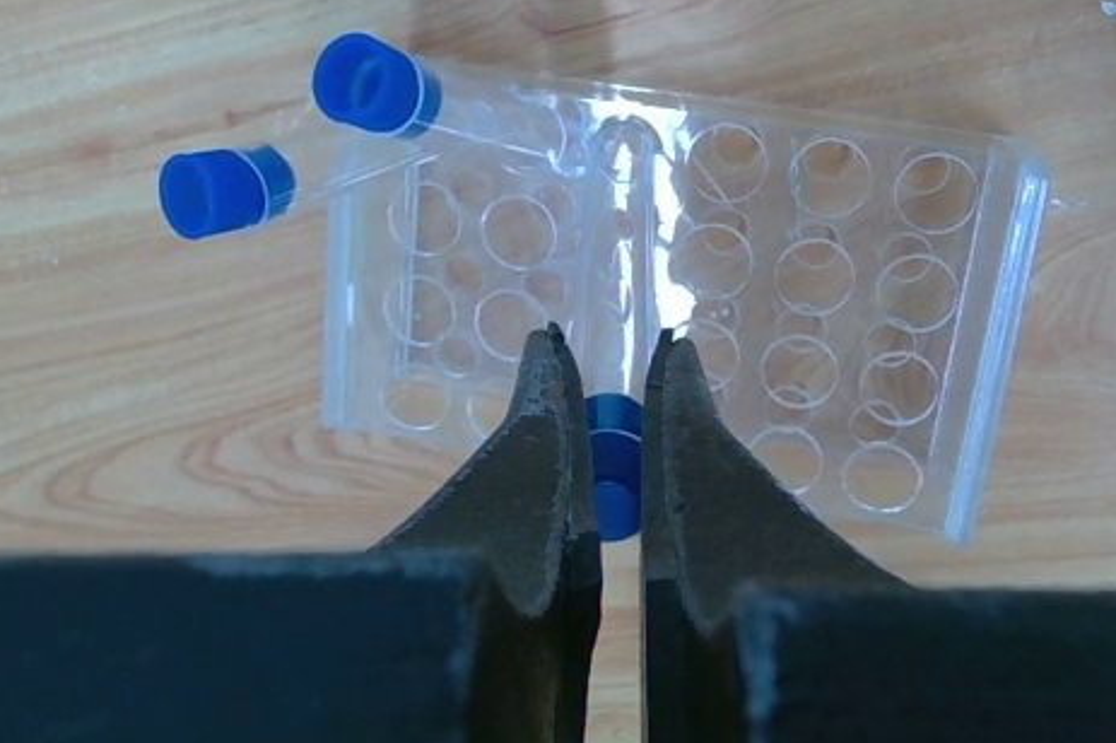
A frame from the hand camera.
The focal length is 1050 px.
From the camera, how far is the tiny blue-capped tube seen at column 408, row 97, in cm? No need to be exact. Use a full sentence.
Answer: Along the camera's viewing axis, the tiny blue-capped tube seen at column 408, row 97 is 15 centimeters out.
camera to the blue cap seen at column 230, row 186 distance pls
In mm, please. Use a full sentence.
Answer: Relative to the camera, the blue cap seen at column 230, row 186 sits at a depth of 151 millimeters.
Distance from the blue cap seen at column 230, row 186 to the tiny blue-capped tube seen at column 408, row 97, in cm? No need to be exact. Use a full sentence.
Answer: Going straight from the tiny blue-capped tube seen at column 408, row 97 to the blue cap seen at column 230, row 186 covers 3 centimeters.
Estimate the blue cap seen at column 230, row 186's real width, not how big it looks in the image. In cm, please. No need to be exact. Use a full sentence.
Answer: A gripper closing on the blue cap seen at column 230, row 186 needs an opening of about 1 centimeter.
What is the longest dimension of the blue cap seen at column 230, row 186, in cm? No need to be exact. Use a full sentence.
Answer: A ruler laid along the blue cap seen at column 230, row 186 would read about 2 centimeters.
